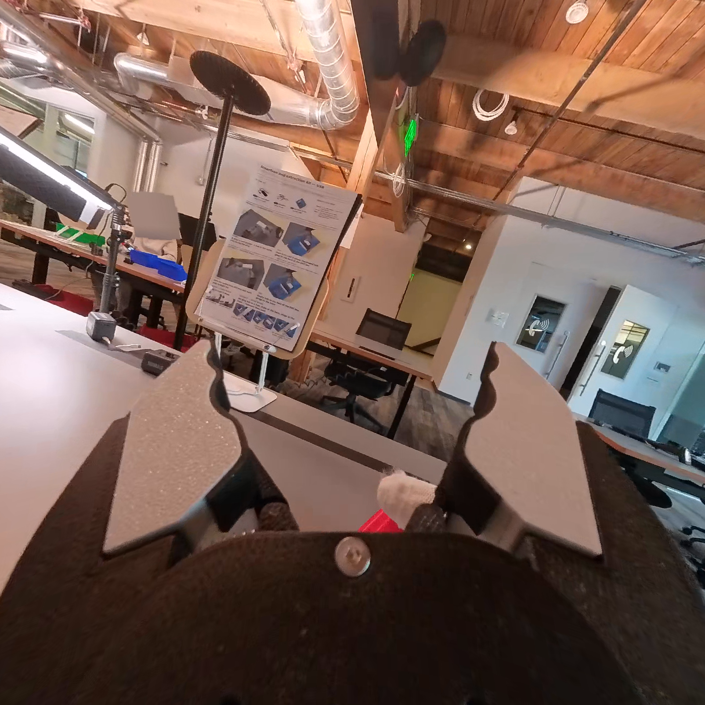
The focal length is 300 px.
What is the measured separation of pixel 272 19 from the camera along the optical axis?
2374 millimetres

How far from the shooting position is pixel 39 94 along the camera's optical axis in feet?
14.79

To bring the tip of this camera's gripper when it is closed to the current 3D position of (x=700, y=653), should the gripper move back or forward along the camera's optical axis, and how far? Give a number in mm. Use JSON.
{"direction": "back", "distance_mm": 101}

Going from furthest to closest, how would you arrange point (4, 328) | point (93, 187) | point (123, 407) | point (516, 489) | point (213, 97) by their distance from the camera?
point (213, 97)
point (93, 187)
point (4, 328)
point (123, 407)
point (516, 489)

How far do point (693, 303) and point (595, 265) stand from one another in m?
1.37

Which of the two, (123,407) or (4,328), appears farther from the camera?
(4,328)

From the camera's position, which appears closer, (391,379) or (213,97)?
(391,379)

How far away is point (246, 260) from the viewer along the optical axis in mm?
749

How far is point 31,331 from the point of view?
73.2 cm

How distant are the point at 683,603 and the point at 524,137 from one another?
4724 mm

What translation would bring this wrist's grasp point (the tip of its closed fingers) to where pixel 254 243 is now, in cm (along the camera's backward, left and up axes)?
(-60.8, 24.9, 27.0)

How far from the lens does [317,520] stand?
17.88 inches

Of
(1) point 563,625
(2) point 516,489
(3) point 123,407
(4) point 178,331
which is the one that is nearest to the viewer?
(1) point 563,625

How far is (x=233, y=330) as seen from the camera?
726 mm

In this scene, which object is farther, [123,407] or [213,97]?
[213,97]

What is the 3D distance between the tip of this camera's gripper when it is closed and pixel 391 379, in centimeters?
182.9

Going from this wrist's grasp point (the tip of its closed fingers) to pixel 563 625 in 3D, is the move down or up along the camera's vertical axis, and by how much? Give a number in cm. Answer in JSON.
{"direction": "down", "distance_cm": 4.8}

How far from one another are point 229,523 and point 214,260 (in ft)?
2.68

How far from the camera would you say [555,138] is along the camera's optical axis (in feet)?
10.99

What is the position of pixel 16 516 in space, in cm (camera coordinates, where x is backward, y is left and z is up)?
(-31.7, 36.0, -17.5)

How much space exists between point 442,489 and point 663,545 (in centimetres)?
4.6

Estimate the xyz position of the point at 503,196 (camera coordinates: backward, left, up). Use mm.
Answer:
(-4791, -2453, 2531)

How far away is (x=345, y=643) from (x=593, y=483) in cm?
6.2

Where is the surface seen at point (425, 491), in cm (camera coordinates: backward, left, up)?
(-12.5, -3.1, -5.9)

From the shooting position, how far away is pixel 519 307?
14.629 feet

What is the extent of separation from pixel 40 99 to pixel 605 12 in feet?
23.65

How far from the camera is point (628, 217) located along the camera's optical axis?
4003 mm
